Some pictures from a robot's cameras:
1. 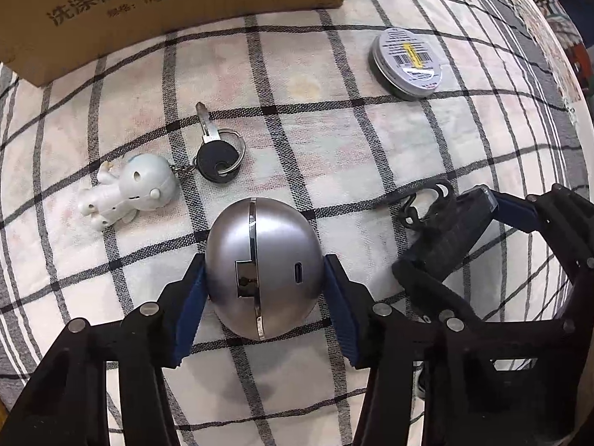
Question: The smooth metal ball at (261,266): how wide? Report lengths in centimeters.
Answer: Roughly 5.0 cm.

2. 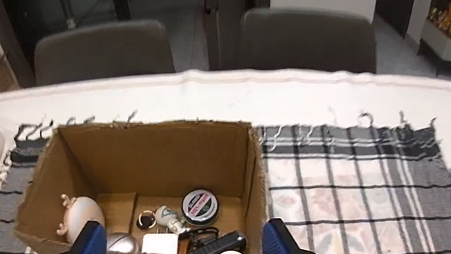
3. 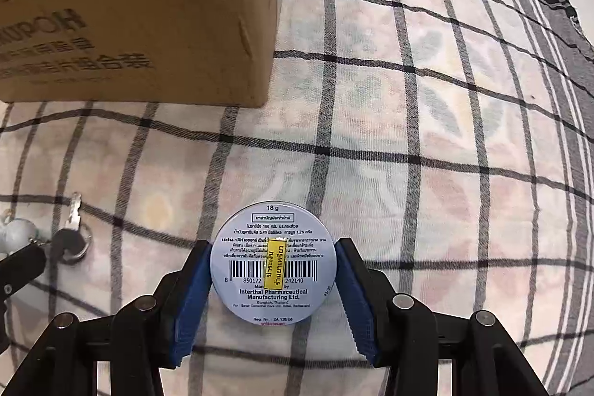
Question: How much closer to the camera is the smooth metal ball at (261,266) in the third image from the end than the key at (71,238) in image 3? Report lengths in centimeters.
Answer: 4.5 cm.

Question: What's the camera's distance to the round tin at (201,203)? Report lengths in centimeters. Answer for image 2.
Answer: Roughly 37.1 cm.

